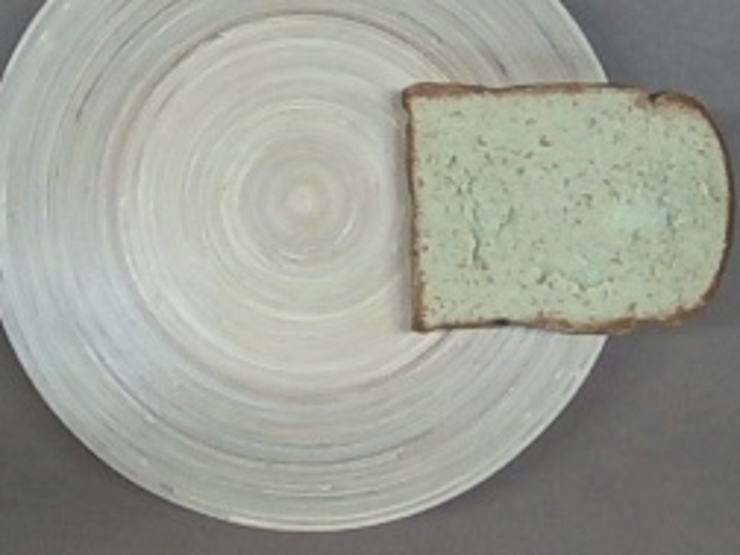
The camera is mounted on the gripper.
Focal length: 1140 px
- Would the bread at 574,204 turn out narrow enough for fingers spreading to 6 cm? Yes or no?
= no
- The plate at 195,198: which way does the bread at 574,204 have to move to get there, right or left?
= left
